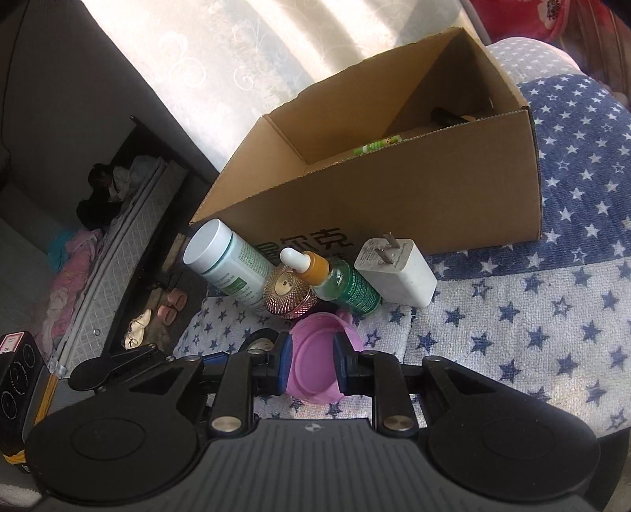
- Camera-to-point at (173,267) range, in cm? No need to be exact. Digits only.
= 196
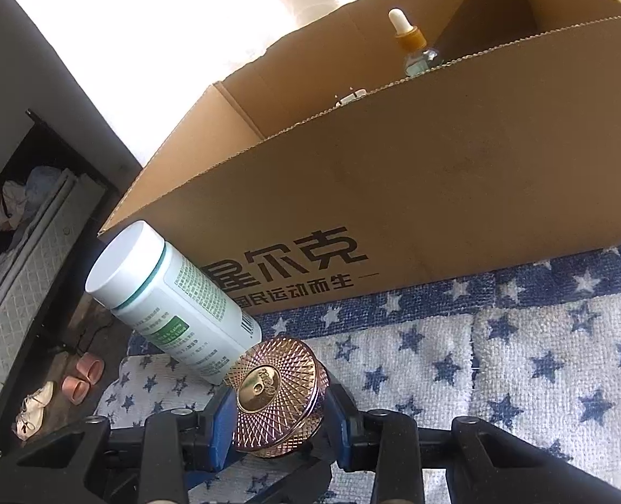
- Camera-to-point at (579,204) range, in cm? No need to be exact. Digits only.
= 15
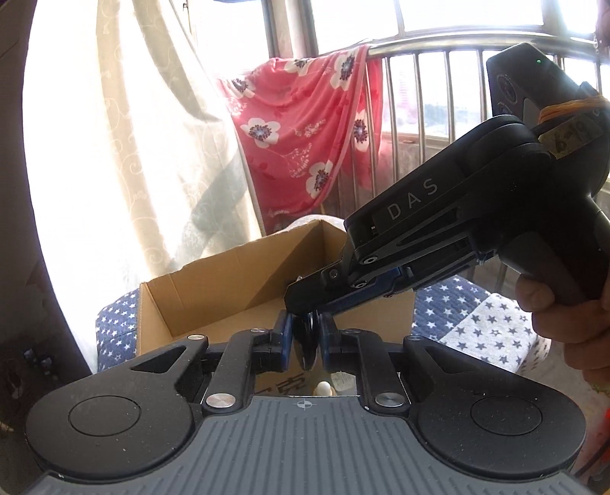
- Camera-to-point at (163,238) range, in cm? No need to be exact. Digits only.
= 102
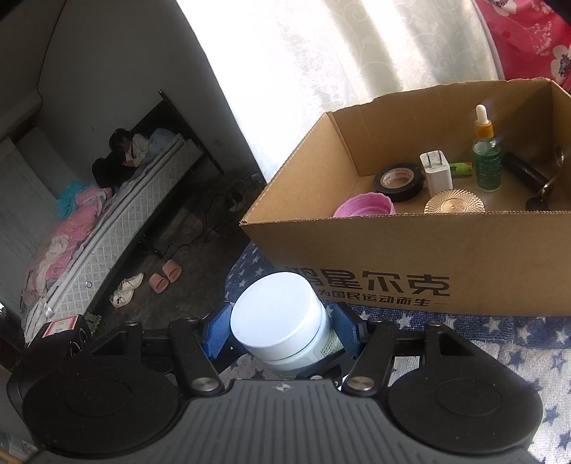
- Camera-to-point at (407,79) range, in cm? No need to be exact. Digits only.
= 75
